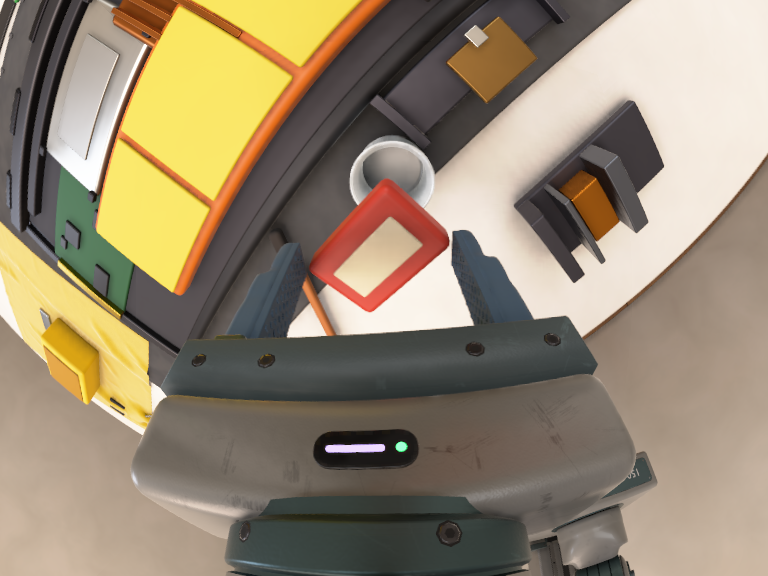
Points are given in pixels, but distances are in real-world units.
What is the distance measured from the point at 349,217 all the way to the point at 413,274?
1.73 inches

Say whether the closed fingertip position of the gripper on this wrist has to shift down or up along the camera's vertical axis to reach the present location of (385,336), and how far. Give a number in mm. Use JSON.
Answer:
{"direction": "down", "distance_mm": 30}

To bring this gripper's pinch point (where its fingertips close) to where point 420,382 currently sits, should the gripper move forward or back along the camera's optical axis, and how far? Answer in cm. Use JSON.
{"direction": "back", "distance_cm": 9.8}

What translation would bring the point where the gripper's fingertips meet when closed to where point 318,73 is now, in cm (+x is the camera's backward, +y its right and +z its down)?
(-3.4, -4.6, -14.3)

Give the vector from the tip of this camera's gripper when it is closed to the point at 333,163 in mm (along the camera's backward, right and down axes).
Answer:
(-112, -43, -97)

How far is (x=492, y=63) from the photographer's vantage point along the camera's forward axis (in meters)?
0.182

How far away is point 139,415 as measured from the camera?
0.594m

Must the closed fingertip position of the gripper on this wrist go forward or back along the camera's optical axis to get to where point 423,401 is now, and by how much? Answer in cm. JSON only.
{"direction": "back", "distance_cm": 10.2}

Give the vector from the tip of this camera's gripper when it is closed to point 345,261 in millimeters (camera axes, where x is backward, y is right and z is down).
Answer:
(5, -16, 5)

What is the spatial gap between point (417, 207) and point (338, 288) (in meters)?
0.060

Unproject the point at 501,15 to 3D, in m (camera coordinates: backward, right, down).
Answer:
(-0.180, 0.097, -0.226)

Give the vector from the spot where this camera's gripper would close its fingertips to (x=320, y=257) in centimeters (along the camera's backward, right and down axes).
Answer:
(0.3, -2.9, 0.3)

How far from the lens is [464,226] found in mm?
316

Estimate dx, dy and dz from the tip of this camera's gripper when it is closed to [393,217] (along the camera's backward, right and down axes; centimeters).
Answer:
(1.8, 0.8, -1.4)

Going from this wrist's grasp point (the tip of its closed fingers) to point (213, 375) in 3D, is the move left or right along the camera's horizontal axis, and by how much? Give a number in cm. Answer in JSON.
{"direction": "left", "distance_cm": 3.9}

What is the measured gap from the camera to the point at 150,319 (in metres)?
0.370

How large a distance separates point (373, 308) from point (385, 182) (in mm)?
71

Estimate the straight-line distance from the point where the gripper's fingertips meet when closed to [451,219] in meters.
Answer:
0.174

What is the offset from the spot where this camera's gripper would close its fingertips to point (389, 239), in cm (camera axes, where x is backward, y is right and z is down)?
(1.3, 0.6, -0.5)

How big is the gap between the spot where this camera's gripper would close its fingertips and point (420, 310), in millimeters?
228
